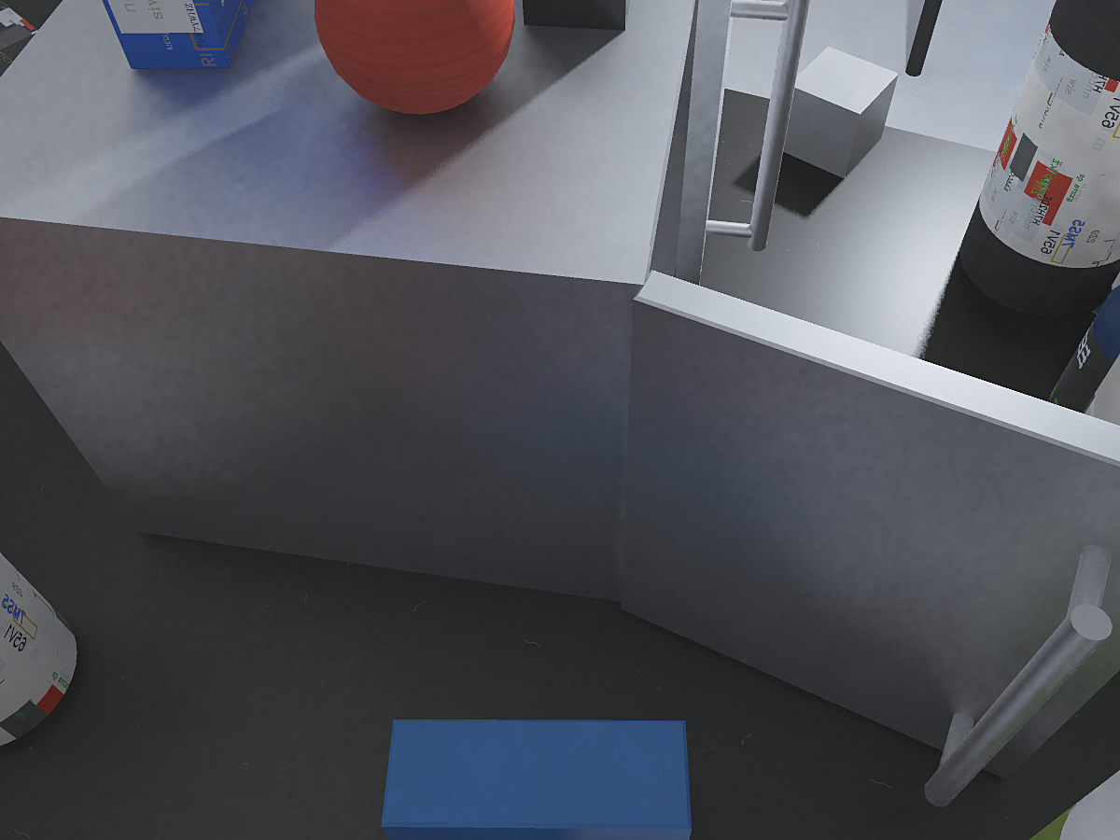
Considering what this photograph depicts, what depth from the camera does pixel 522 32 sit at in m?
0.401

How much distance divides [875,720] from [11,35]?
21.74 inches

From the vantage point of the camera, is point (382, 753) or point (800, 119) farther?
point (800, 119)

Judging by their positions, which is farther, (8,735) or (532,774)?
(8,735)

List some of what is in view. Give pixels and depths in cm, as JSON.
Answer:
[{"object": "block", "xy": [538, 780], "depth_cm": 38.8}]

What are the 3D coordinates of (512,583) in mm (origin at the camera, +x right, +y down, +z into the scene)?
(-23, 80, 502)

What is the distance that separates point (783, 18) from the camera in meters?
0.475

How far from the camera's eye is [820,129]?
0.658 m

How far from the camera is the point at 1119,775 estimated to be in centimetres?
30.5

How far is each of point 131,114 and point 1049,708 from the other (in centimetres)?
40.6

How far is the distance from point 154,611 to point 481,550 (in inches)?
6.55

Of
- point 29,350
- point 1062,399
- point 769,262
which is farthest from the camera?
point 769,262

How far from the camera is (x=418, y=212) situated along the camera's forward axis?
34.2 cm

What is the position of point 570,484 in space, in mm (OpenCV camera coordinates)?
(4, 27, 420)

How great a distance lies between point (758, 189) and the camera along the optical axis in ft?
1.829

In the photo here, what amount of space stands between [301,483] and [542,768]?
16.5cm

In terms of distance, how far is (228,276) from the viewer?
351mm

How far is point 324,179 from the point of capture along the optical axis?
353mm
